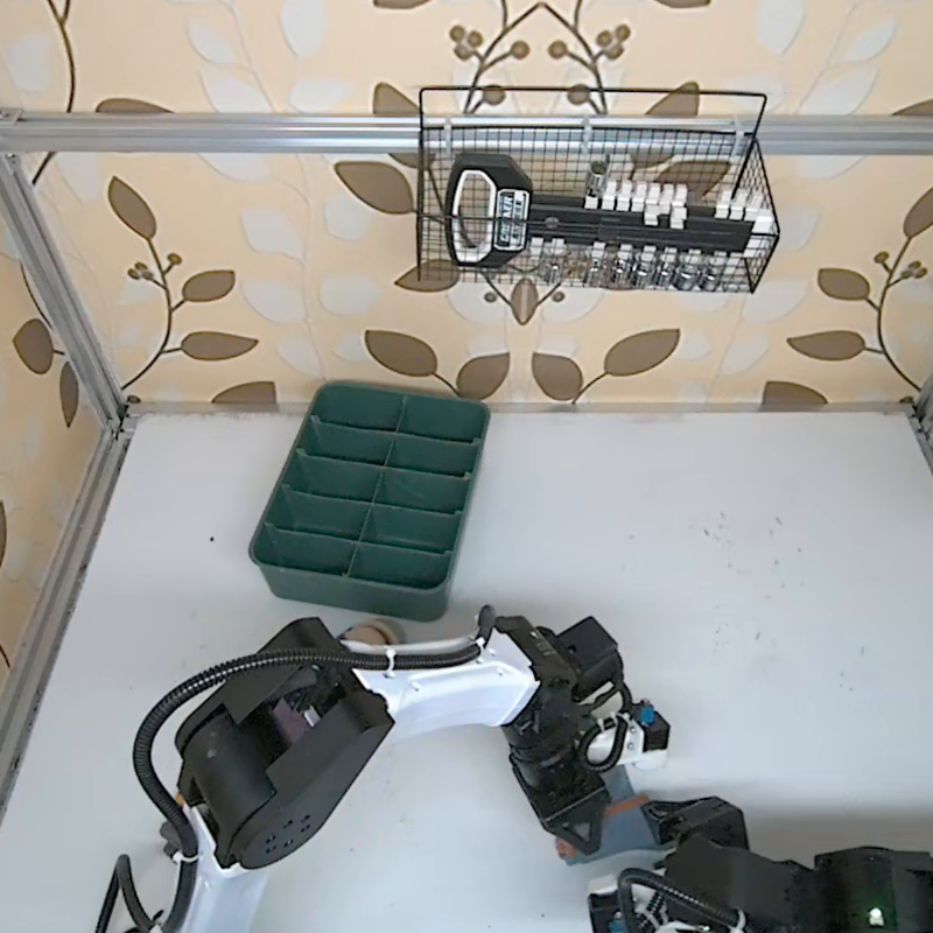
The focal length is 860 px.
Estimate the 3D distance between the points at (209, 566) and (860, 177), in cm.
90.3
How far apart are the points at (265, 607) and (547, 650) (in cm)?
44.2
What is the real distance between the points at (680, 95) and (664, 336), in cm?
33.6
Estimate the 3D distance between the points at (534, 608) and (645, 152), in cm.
54.1
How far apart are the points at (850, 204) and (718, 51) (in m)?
0.258
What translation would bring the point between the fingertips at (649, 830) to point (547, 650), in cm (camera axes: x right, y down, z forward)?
-10.1, -18.1, -8.7
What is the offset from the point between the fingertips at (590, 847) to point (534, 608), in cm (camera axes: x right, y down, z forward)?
-3.6, -20.1, 23.5
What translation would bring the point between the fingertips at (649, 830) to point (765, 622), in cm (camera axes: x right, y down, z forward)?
18.9, -15.6, 23.7
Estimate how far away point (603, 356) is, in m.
1.192
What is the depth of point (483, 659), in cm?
62.4
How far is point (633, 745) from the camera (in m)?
0.793
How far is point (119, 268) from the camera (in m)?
1.082
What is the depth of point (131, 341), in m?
1.179
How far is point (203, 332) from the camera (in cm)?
115.0
